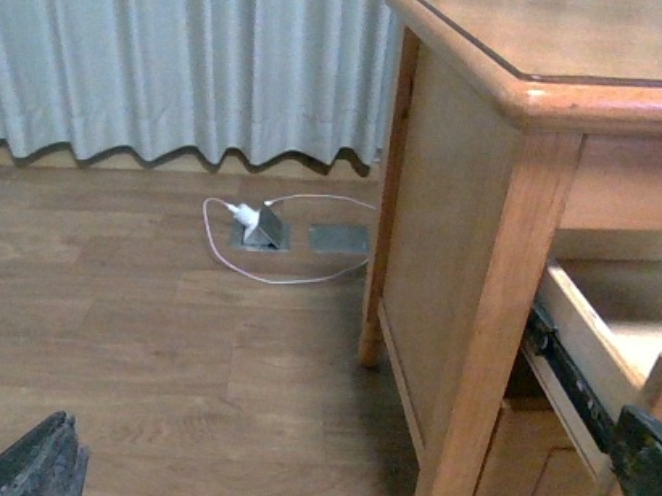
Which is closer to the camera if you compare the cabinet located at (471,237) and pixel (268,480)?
cabinet located at (471,237)

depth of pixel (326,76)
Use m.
1.455

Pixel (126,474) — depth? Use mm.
742

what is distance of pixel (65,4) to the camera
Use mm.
1344

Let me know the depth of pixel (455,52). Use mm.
458

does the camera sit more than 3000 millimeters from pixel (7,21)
No

